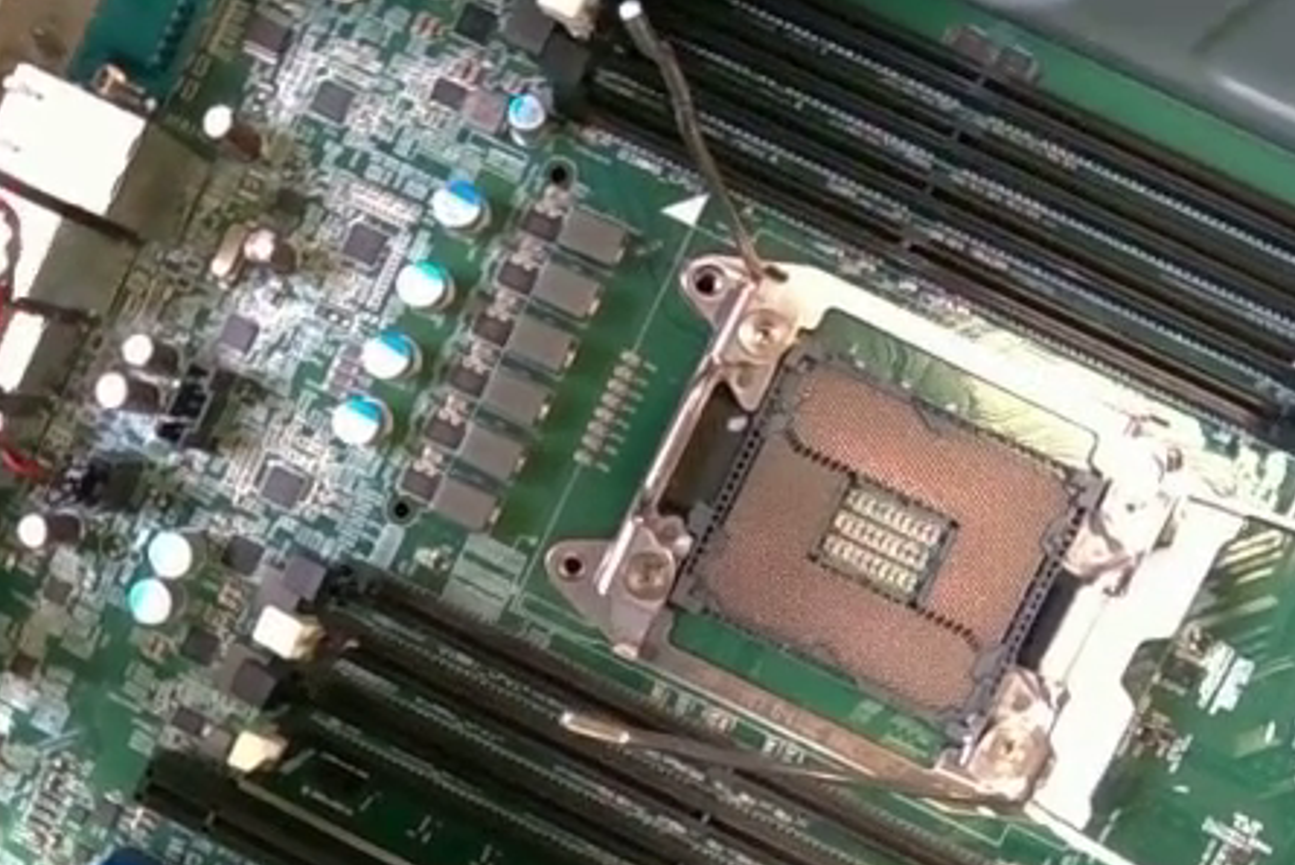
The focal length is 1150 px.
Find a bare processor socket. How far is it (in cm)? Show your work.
Pixel: (880, 528)
Opposite edges: (671, 422), (1134, 654)
Size in the image = √((1134 − 671)² + (654 − 422)²) = 518 px
Real size ≈ 8.7 cm
Distance from the camera = focal length × real size / size in the image = 1150 × 8.7 / 518 = 19.3 cm
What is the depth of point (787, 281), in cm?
20.1
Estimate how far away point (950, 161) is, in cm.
19.9
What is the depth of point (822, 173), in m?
0.201
